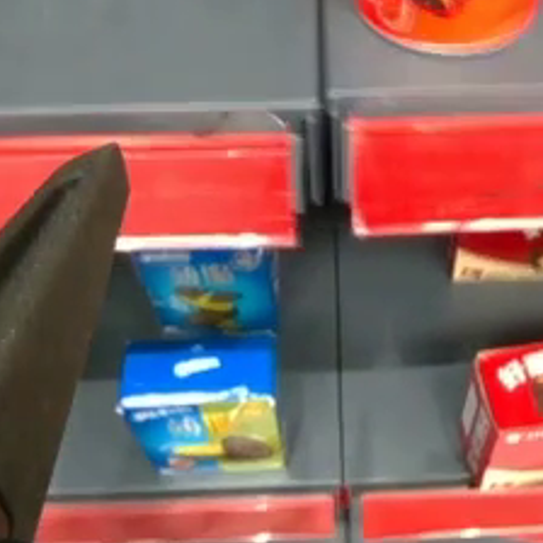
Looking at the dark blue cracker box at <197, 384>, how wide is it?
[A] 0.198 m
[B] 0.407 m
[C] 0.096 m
C
